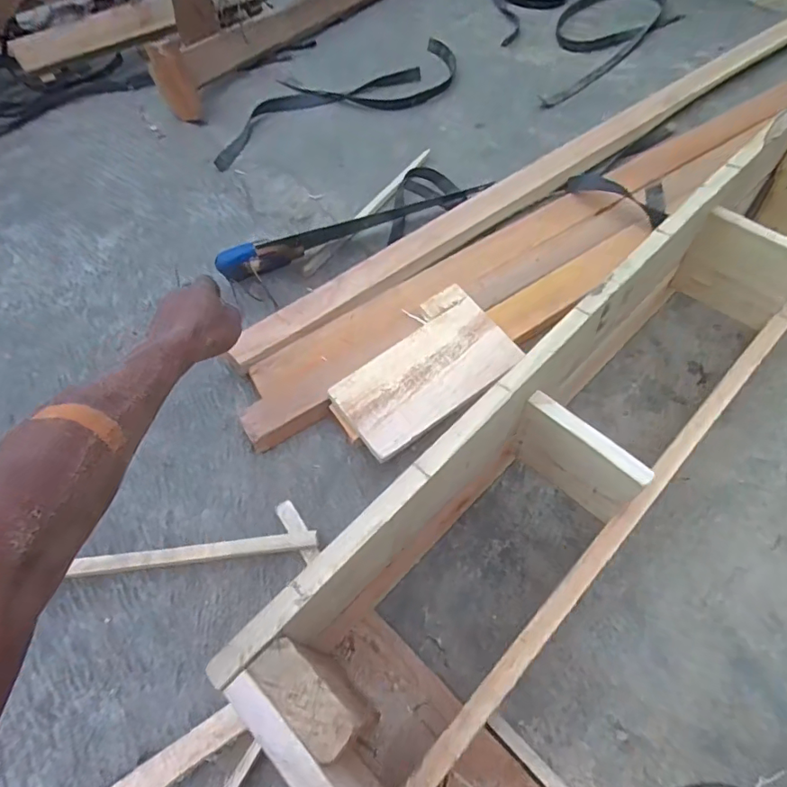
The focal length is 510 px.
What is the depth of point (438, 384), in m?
0.663
